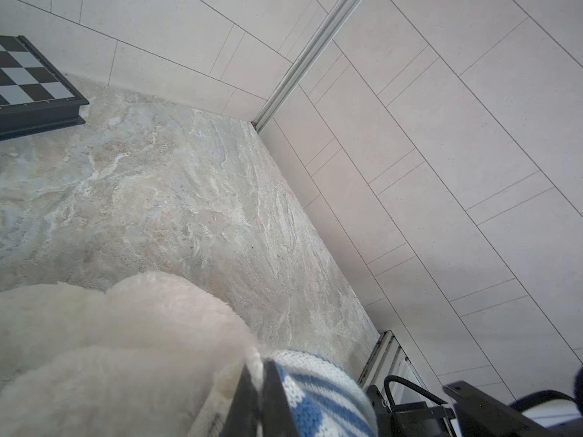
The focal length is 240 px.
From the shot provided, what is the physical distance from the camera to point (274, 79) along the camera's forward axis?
0.757 m

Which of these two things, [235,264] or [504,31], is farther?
[504,31]

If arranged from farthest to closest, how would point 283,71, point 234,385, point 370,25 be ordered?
point 283,71
point 370,25
point 234,385

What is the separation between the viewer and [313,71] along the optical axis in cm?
75.7

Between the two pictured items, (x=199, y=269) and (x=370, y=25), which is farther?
(x=370, y=25)

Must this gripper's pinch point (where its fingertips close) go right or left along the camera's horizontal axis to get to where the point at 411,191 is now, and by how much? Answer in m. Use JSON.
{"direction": "right", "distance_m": 0.310}

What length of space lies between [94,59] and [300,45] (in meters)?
0.510

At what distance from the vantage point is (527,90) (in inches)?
22.05

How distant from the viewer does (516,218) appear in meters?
0.583

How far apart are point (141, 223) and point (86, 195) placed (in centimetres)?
7.9

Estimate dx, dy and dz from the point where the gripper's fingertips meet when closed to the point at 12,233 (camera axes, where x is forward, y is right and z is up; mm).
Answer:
(140, -297, 42)

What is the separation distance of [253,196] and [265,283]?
21.5cm

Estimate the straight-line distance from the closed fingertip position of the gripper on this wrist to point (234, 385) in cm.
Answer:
1.1

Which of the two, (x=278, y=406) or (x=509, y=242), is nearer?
(x=278, y=406)

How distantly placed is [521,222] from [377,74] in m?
0.448

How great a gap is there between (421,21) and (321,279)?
601mm

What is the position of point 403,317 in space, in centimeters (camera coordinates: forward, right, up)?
(70.8, 30.3, -25.9)

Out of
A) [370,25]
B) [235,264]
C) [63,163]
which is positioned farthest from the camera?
[370,25]

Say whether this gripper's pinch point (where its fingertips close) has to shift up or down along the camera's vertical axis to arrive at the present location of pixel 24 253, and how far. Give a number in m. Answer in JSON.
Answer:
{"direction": "up", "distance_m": 0.021}

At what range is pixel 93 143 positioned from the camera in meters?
0.359

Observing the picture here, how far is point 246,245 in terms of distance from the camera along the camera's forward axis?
48.9cm

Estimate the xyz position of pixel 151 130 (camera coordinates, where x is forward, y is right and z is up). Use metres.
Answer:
(0.468, -0.284, 0.166)

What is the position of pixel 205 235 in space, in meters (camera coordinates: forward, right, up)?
(0.425, -0.159, -0.030)

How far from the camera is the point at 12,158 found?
10.57 inches

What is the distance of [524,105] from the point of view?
564mm

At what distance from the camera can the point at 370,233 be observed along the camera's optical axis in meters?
0.727

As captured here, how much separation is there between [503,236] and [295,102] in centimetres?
61.6
